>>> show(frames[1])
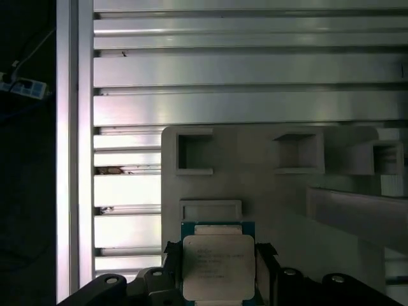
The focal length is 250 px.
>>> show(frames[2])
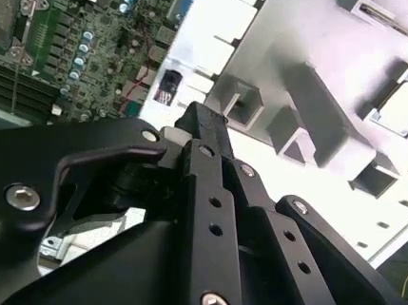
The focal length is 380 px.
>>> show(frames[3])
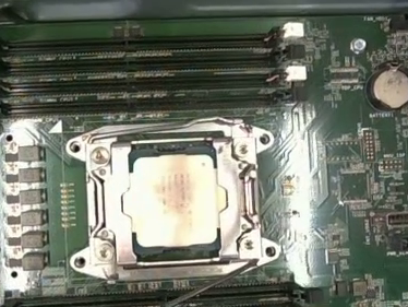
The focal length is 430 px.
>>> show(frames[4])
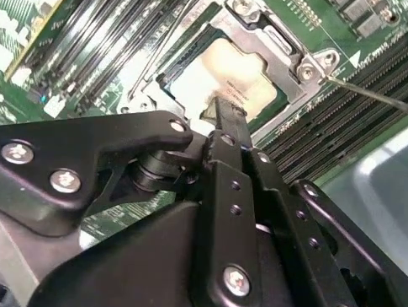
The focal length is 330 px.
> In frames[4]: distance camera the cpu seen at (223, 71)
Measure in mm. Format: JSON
{"estimate_mm": 163}
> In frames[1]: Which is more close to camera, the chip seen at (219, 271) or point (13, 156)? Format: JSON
{"estimate": "chip seen at (219, 271)"}
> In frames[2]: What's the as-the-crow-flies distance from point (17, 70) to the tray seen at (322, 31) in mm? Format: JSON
{"estimate_mm": 284}
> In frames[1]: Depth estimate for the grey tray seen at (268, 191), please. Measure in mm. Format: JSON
{"estimate_mm": 245}
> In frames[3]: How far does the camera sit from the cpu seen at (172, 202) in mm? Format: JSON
{"estimate_mm": 207}
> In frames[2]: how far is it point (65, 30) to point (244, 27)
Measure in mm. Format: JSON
{"estimate_mm": 161}
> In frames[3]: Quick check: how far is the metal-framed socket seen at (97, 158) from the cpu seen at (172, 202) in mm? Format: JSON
{"estimate_mm": 42}
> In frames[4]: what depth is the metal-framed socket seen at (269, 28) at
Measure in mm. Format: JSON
{"estimate_mm": 155}
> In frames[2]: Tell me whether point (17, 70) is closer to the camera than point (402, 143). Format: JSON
{"estimate": true}
